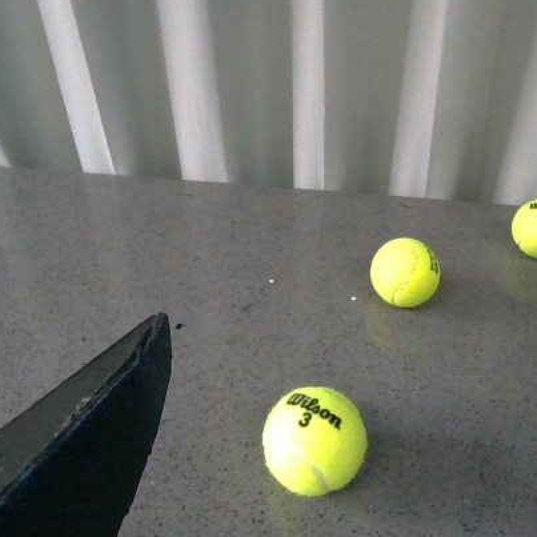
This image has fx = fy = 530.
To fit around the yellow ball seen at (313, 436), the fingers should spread 6 cm.
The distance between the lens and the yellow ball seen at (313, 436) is 32 cm.
